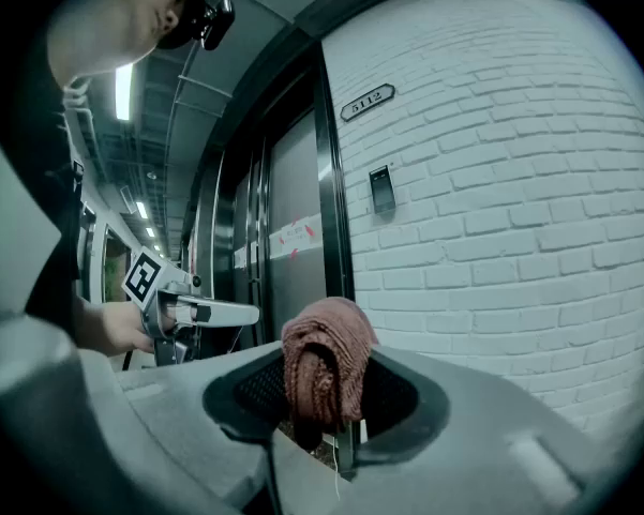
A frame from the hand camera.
- farther one between the surface at (358, 221) and the surface at (342, 384): the surface at (358, 221)
- farther one between the surface at (230, 196) and the surface at (342, 354): the surface at (230, 196)
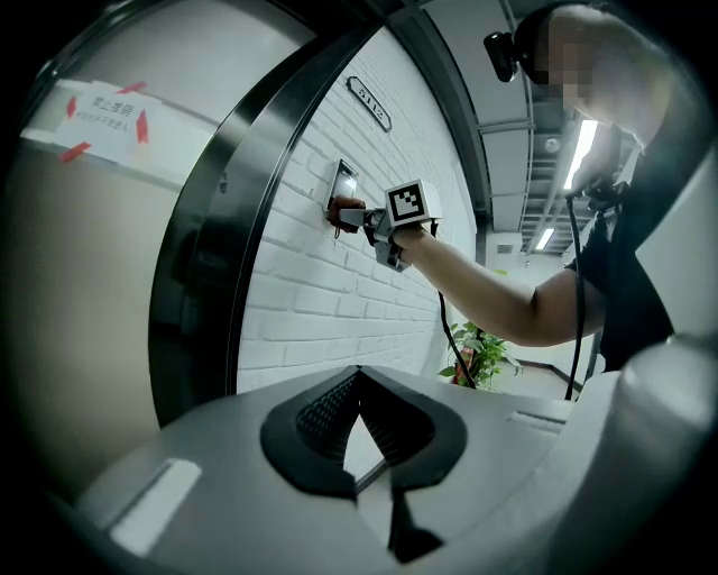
- farther one between the keypad located at (340, 183) and the surface at (244, 157): the keypad located at (340, 183)
- farther one between the surface at (329, 375) and the surface at (475, 240): the surface at (475, 240)
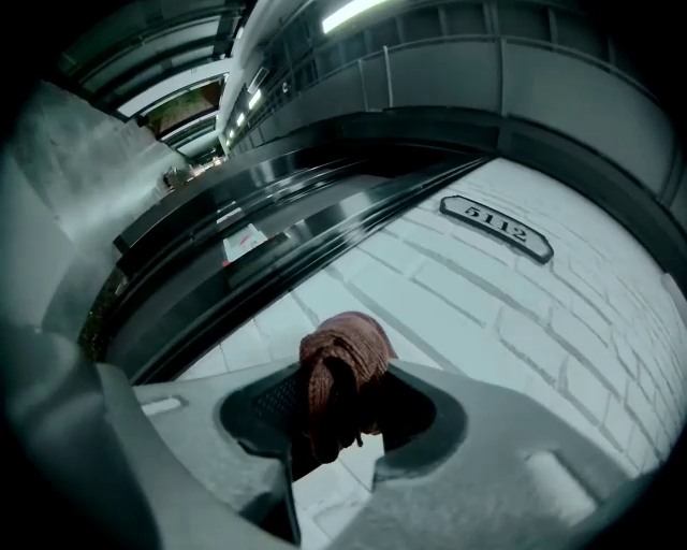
- farther one between the surface at (379, 214) and the surface at (384, 293): the surface at (379, 214)
- farther one between the surface at (451, 184) and the surface at (235, 388): the surface at (451, 184)
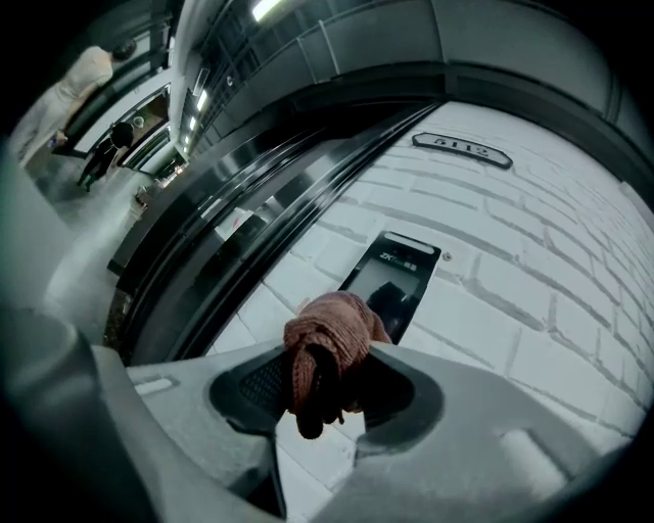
- farther one between the surface at (467, 322) and the reddish-brown cloth located at (327, 342): the surface at (467, 322)
- farther one between the surface at (214, 155) and the surface at (456, 214): the surface at (214, 155)
